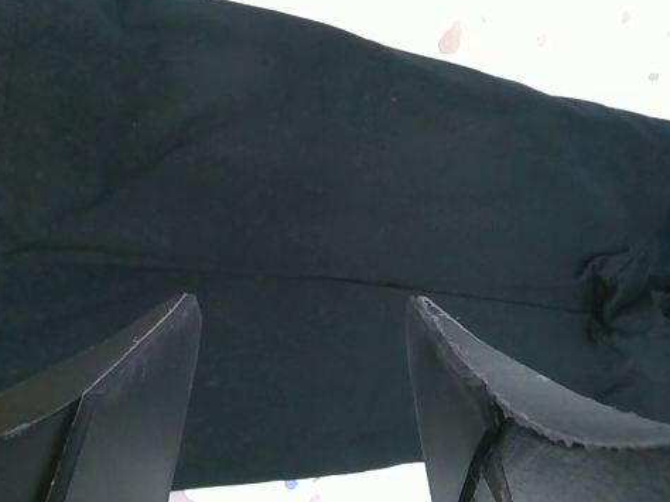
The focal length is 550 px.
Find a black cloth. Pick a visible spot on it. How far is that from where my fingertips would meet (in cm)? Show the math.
Where the fingertips would meet: at (301, 305), depth ~ 14.8 cm
Black cloth: at (147, 142), depth ~ 24.8 cm
Forward = object depth - fingertip depth = 24.8 - 14.8 = 10.0 cm
Right of the fingertips ~ -7.5 cm
Down from the fingertips ~ -5.7 cm
Total distance = sqrt(forward**2 + right**2 + down**2) = sqrt(10.0**2 + (-7.5)**2 + (-5.7)**2) = 13.7 cm
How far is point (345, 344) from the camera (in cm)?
31.0
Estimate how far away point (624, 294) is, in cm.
38.8
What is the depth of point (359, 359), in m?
0.315
